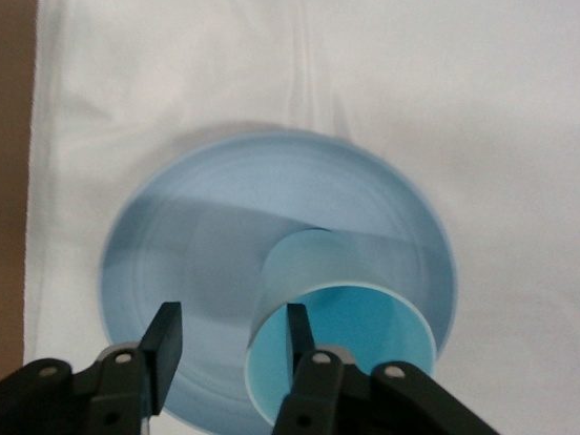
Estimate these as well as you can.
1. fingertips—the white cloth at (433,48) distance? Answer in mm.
Approximately 171 millimeters.
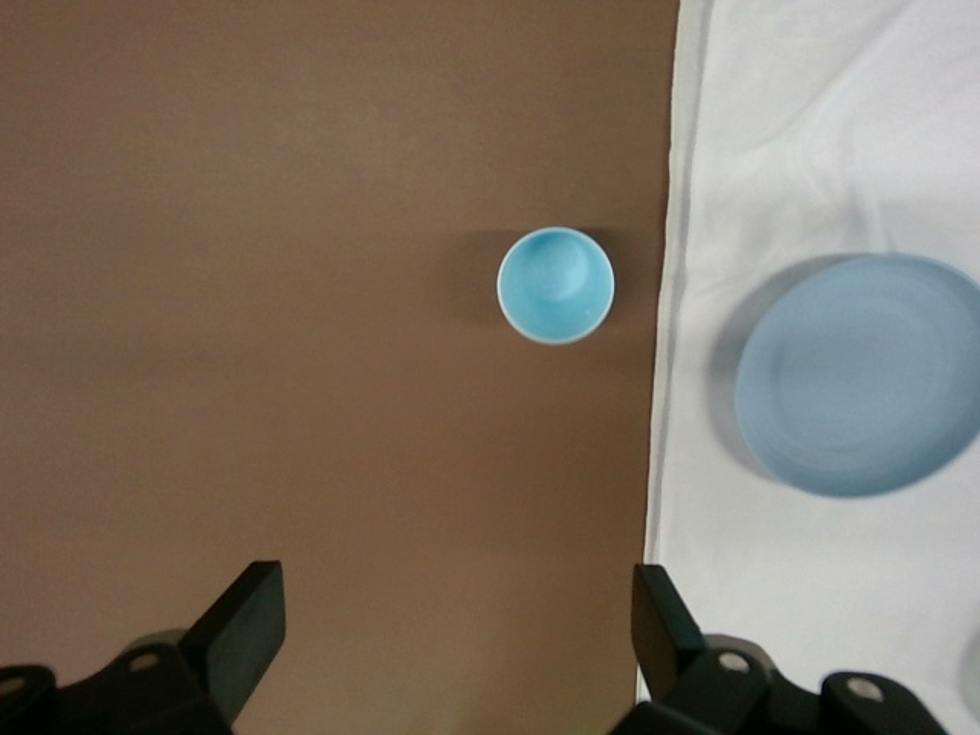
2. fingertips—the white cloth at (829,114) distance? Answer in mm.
Approximately 426 millimeters.
